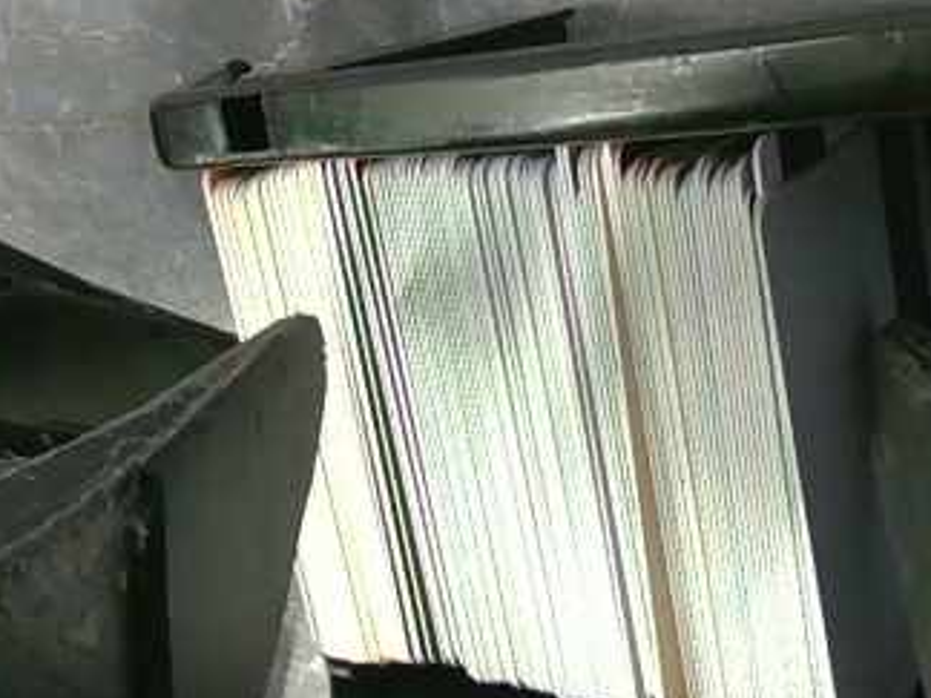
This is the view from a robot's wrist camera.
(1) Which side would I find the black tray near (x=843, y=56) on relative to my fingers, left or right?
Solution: Right
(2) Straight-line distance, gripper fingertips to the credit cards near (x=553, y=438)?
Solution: 0.017 m
